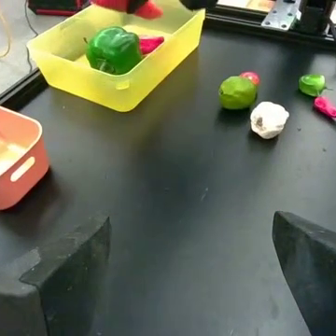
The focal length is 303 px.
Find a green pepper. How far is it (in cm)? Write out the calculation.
Pixel: (110, 49)
Edges: (86, 50), (140, 50)
Size in pixels = 140 - 86 = 54 px
True size ~ 8.0 cm
Depth = focal length * true size / size in pixels = 303 * 8.0 / 54 = 44.9 cm
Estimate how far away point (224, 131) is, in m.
0.404
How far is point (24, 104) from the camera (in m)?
0.460
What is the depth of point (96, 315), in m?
0.263
